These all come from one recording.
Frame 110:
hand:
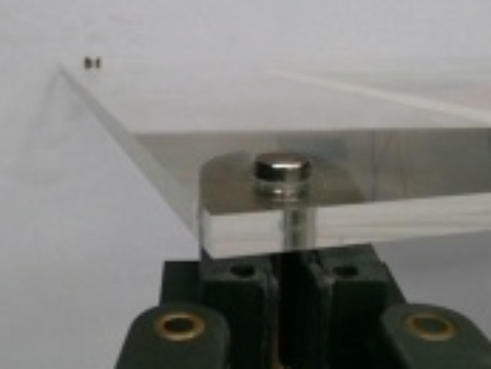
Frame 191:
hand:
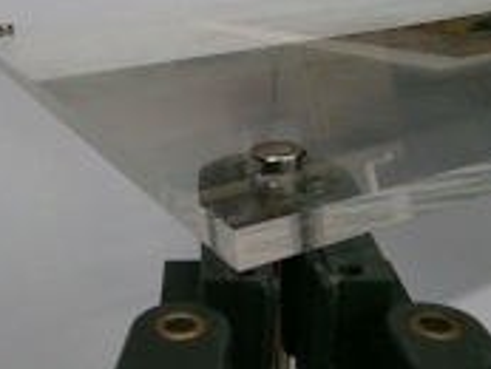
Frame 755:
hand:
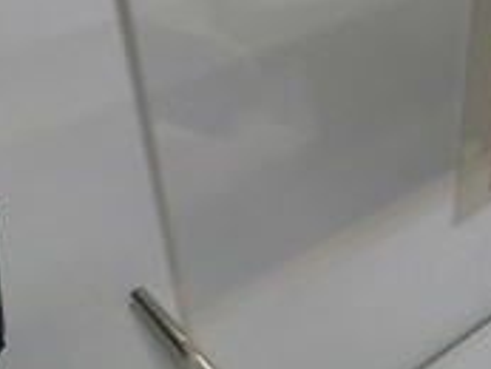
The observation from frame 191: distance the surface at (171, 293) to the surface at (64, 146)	153 millimetres
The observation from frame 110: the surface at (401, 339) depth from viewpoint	70 millimetres
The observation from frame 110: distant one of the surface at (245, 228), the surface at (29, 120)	the surface at (29, 120)
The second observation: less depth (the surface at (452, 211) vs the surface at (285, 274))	the surface at (285, 274)
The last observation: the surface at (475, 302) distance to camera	202 millimetres
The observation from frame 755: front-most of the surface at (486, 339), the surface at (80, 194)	the surface at (486, 339)
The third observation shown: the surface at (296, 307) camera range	198 millimetres
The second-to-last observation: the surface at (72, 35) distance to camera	287 millimetres
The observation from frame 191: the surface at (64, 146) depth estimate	226 millimetres
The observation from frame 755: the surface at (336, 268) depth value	210 millimetres
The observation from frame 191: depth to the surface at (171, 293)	88 millimetres
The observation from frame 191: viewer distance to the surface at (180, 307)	77 millimetres
